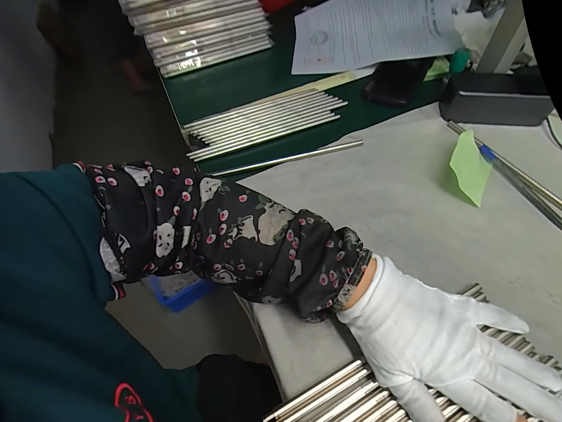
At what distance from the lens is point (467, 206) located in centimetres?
33.3

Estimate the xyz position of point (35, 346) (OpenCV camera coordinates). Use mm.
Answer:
(-130, 72, 151)

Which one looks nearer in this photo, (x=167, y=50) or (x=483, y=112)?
(x=483, y=112)

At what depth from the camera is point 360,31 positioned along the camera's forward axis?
59.9cm

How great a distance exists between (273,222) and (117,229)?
0.369ft

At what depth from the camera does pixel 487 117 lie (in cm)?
41.0

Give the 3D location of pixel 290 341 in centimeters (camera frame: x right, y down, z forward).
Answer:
(0.9, 11.8, 25.7)

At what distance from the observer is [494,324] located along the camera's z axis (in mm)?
242

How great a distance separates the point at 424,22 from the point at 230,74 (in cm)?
40.2

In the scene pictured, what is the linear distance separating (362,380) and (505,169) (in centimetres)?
31.4

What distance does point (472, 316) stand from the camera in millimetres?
237

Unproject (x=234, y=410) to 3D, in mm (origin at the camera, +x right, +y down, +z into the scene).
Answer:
(-59, 254, 362)

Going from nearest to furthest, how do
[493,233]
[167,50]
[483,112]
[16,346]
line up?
[16,346] < [493,233] < [483,112] < [167,50]

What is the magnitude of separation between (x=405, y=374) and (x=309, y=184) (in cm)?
22.5

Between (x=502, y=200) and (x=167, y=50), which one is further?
(x=167, y=50)

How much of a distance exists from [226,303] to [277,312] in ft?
2.756

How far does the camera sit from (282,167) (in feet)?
1.269

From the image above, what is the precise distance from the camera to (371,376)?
231mm

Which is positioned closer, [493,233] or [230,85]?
[493,233]

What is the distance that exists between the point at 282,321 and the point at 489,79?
443 mm

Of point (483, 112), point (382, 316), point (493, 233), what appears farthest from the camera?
point (483, 112)

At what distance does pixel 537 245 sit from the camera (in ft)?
0.980

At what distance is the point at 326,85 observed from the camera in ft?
1.667
